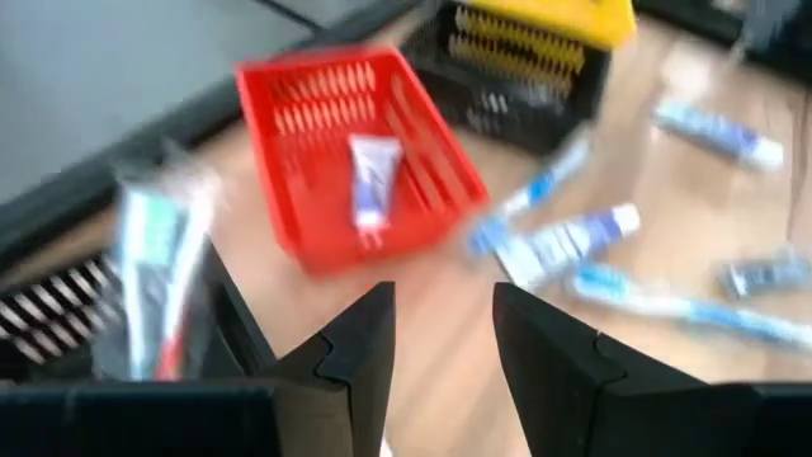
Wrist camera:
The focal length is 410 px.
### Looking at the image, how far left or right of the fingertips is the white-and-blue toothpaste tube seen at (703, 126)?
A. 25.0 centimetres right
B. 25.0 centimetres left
A

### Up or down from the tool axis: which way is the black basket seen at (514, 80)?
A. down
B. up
B

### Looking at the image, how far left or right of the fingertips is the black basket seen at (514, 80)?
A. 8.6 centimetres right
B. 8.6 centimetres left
A

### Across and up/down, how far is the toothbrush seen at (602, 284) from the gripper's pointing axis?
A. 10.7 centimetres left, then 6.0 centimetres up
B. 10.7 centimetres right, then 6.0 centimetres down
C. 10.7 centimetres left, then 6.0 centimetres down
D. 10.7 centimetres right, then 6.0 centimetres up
B

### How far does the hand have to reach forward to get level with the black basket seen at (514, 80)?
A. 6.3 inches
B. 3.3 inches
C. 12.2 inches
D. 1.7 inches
C

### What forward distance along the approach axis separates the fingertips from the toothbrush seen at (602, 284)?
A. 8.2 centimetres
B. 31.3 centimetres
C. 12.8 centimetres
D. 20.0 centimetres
C

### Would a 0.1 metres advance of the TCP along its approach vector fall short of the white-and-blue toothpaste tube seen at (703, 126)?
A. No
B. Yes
B

